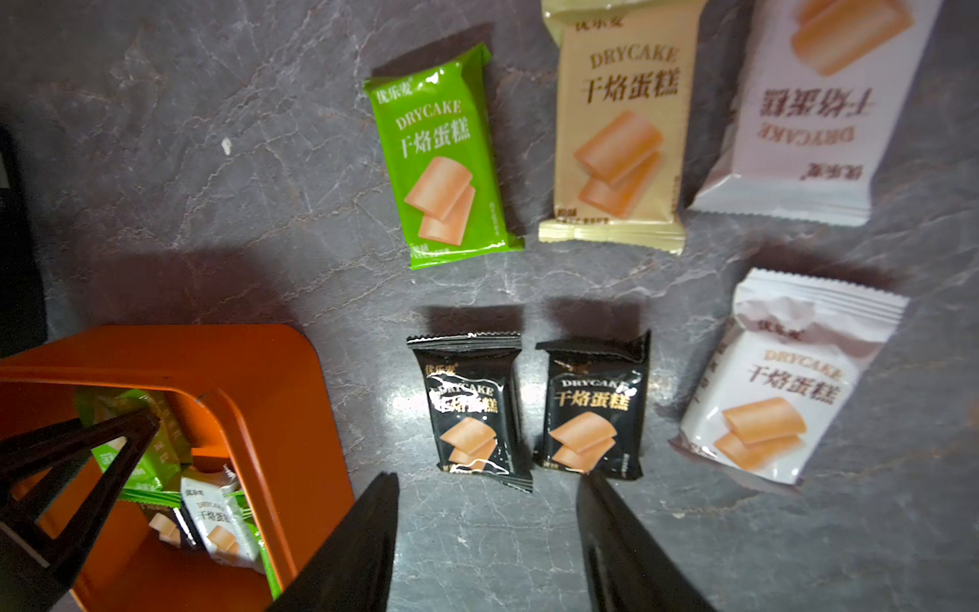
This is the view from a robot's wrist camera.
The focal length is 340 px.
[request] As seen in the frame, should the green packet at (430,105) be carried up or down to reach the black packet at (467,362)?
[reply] down
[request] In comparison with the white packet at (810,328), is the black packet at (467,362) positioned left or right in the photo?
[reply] left
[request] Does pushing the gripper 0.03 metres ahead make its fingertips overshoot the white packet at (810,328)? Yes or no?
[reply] no
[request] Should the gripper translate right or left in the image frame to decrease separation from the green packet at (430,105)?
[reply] left
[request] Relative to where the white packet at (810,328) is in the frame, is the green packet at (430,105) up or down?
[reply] up
